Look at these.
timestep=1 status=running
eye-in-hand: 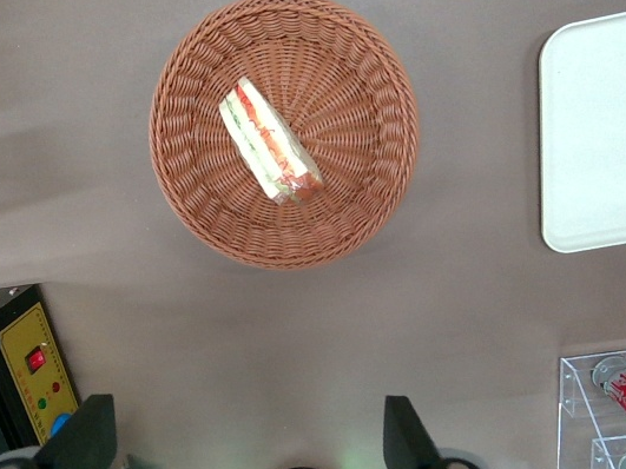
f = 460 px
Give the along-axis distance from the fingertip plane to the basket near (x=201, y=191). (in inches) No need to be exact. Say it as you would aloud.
Sixteen inches
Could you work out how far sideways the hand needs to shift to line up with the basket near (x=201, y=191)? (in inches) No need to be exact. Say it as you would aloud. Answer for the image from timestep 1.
Left three inches
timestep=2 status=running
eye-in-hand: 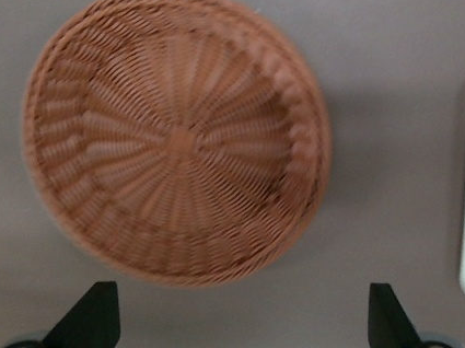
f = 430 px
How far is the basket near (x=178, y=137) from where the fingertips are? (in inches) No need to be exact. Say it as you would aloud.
Twelve inches
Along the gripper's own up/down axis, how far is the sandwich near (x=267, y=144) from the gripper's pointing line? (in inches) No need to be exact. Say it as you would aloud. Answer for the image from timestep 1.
Up four inches
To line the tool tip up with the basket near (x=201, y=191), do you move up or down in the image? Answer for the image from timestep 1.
Up
